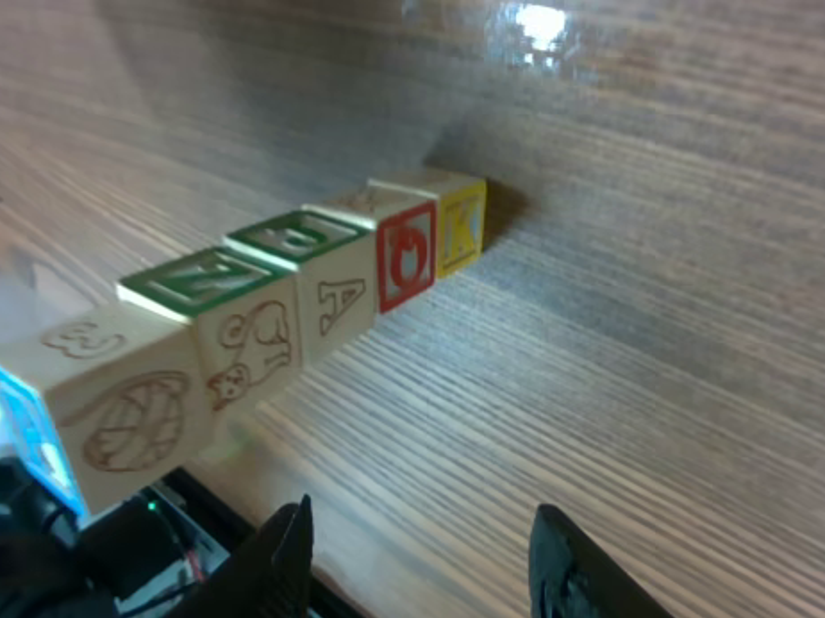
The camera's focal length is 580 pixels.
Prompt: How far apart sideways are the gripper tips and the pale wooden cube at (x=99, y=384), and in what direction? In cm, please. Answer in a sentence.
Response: The side-to-side move that centers the gripper on the pale wooden cube at (x=99, y=384) is 5.9 cm left.

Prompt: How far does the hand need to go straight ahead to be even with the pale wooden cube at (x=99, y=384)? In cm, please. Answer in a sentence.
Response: Only counting the approach direction, the pale wooden cube at (x=99, y=384) is forward of the fingertip plane by 2.0 cm.

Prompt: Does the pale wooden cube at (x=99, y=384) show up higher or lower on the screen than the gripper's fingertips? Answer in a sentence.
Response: In the camera image, the pale wooden cube at (x=99, y=384) appears higher than the gripper's fingertips.

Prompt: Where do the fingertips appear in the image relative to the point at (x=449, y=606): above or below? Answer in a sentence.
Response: In the image, the fingertips are above the point at (x=449, y=606).

